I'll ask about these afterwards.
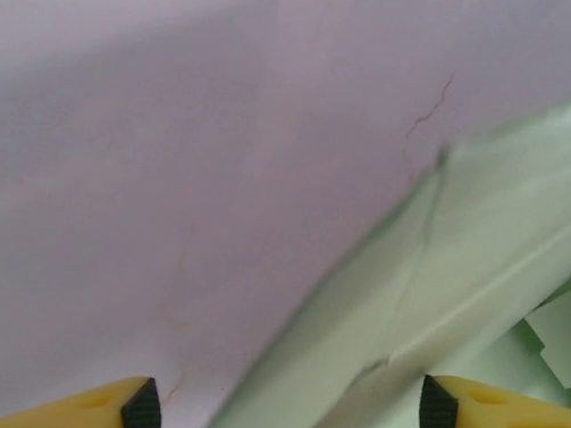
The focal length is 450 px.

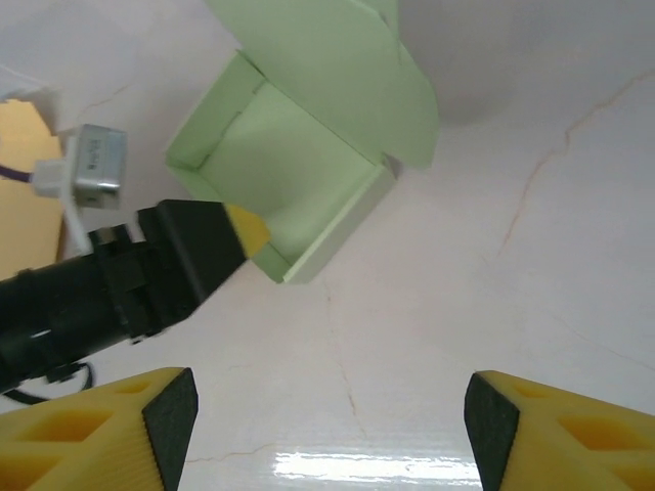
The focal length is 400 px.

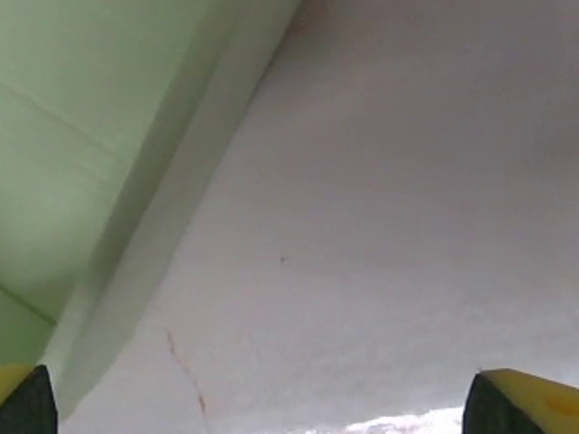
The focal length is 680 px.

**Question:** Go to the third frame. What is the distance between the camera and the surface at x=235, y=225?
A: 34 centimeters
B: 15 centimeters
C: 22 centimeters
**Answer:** B: 15 centimeters

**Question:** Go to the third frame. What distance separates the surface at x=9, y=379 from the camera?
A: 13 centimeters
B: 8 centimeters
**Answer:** B: 8 centimeters

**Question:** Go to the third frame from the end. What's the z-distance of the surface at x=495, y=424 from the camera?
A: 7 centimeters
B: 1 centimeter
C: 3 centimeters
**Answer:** A: 7 centimeters

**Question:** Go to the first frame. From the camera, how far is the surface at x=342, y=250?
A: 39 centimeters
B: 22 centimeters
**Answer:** B: 22 centimeters

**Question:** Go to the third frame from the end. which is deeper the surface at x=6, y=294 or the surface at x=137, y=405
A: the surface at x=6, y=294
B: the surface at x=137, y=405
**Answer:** A: the surface at x=6, y=294

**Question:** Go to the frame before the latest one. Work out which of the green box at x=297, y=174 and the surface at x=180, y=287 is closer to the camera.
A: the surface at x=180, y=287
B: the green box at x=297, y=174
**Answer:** A: the surface at x=180, y=287

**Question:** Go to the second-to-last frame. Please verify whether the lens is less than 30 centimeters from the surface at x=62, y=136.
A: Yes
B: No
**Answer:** B: No

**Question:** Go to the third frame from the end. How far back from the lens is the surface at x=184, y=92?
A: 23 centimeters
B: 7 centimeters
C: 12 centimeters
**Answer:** A: 23 centimeters

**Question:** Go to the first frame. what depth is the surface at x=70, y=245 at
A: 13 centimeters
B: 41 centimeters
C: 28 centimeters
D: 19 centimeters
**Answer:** D: 19 centimeters

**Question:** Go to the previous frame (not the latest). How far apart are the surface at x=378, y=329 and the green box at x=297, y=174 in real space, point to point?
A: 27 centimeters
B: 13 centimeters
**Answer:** B: 13 centimeters

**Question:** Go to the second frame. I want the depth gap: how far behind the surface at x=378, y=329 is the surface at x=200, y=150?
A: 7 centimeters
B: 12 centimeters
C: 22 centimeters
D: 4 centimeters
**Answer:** A: 7 centimeters

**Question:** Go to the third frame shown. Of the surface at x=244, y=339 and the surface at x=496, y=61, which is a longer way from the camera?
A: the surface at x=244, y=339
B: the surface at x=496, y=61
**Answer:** A: the surface at x=244, y=339

